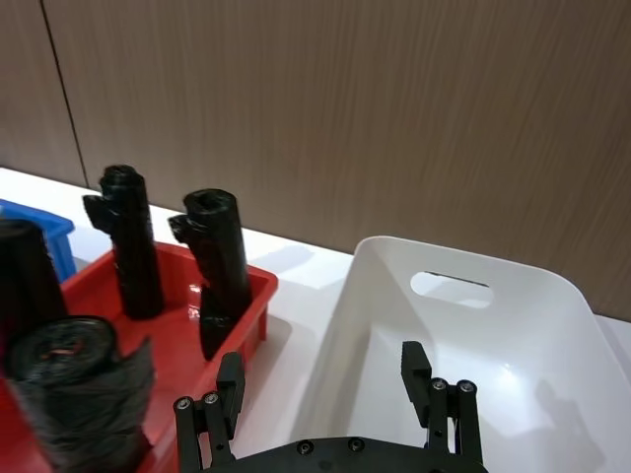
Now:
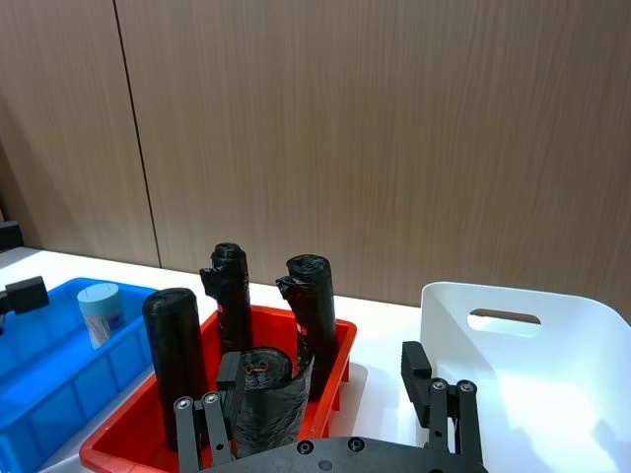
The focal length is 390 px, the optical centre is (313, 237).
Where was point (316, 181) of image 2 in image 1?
[260, 100]
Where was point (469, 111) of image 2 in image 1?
[451, 23]
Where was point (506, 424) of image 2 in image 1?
hidden
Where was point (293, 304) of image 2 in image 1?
[193, 250]
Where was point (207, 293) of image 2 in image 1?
[96, 226]
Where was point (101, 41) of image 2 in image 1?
out of view
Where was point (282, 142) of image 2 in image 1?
[220, 45]
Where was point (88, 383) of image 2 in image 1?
out of view
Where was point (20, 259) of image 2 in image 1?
out of view
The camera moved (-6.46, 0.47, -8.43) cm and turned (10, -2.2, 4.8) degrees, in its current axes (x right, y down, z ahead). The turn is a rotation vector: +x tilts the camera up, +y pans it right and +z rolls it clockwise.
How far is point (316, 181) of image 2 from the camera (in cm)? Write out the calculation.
In image 1: (260, 100)
Lens distortion: small
With the camera's turn undone = (260, 100) rotated by (-10, 2.2, -4.8) degrees = (269, 177)
Disparity in x = 269 − 316 = -47 px
Pixels from centre = 269 − 313 = -44 px
Depth = (focal length × move right − pixels from centre × move ahead) / disparity = (390 × (-6.46) − (-44) × (-8.43)) / (-47) = (-2519.4 − 370.92) / (-47) = -2890.32 / (-47) = 61.5 cm
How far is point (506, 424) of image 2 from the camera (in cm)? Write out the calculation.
In image 1: hidden, so can't triangulate
Estimated depth ≈ 40.5 cm
